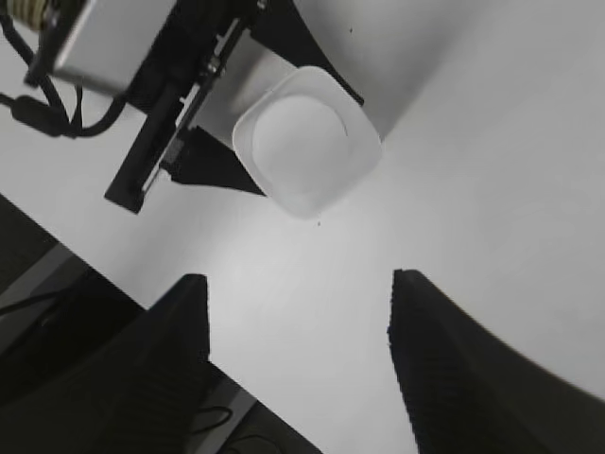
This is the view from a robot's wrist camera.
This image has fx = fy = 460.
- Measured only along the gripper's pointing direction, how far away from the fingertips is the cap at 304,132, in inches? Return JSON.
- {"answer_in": 2.9}
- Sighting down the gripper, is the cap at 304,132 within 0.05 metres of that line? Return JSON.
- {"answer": true}
